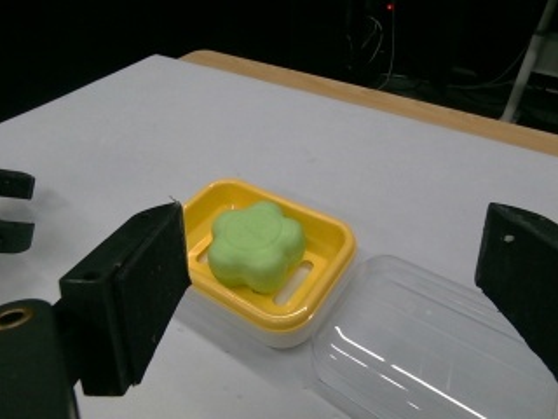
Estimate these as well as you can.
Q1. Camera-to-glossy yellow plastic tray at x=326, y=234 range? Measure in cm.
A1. About 27.0 cm.

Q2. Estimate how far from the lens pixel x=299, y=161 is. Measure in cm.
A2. Somewhere near 37.8 cm.

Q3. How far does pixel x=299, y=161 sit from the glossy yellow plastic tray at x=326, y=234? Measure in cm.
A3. ~12.7 cm

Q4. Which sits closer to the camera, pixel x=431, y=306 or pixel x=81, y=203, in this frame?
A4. Pixel x=431, y=306 is closer.

